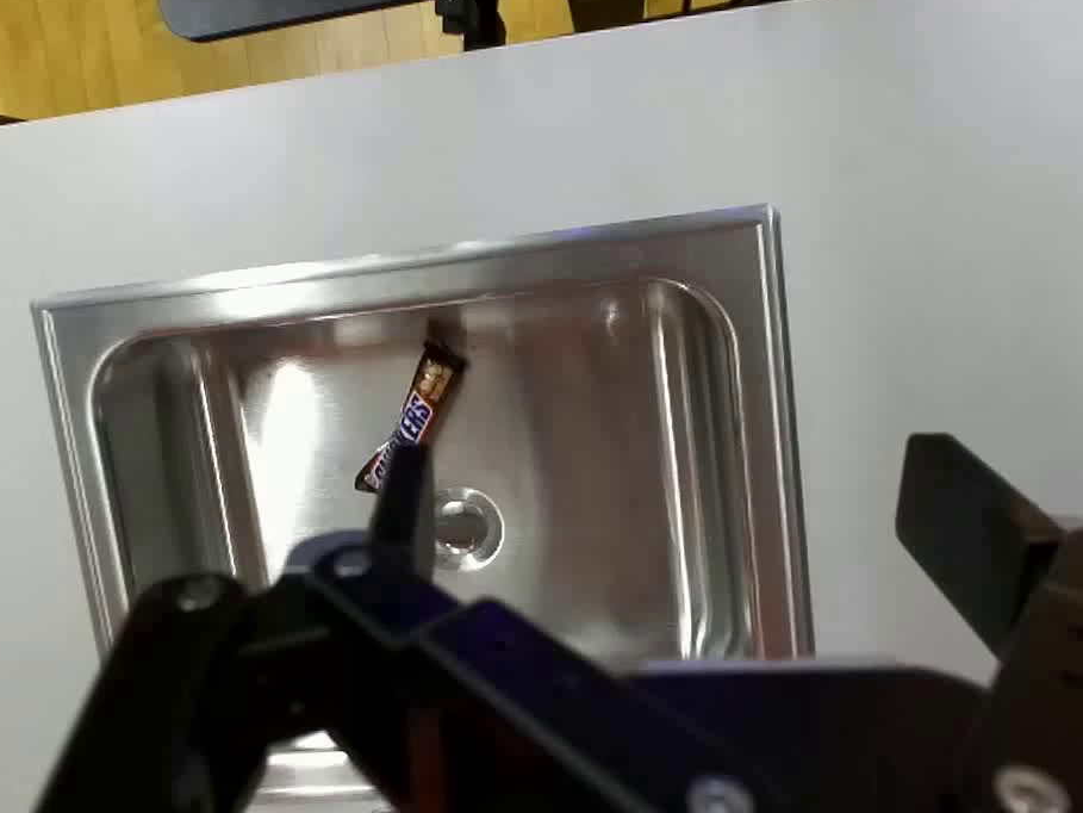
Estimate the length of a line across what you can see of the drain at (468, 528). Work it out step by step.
True size ≈ 6.6 cm
Endpoints: (468, 488), (468, 570)
Apparent size = 570 - 488 = 82 px
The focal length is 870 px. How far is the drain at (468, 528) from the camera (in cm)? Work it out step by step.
Distance = focal length * true size / apparent size = 870 * 6.6 / 82 = 70.0 cm
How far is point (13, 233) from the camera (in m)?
0.622
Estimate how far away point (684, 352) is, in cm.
60.6
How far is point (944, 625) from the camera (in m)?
0.600
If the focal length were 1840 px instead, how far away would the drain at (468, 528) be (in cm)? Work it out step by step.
Distance = focal length * true size / apparent size = 1840 * 6.6 / 82 = 148.1 cm
